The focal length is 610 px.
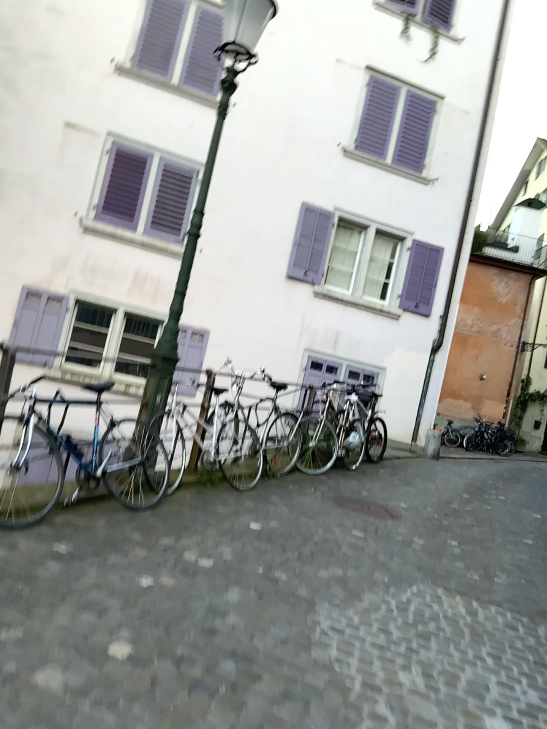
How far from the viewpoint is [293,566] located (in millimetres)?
3650

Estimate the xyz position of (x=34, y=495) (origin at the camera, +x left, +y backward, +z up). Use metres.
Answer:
(1.45, -3.70, -0.84)

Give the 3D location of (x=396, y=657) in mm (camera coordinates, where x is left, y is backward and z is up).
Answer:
(-557, -2752, -1361)

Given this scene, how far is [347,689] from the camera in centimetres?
241

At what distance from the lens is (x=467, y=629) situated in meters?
3.27

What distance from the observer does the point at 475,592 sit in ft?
12.9

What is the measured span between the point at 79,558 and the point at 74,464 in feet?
3.09

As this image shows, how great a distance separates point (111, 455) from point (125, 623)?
5.56 ft

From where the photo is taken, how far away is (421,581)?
3.89 meters

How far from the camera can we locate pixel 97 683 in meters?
2.08

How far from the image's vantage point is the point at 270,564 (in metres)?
3.61

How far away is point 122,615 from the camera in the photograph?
2588 millimetres

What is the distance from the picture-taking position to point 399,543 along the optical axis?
182 inches

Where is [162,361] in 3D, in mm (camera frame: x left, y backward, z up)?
(878, -4855, -40)

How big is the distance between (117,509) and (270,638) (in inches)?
66.6
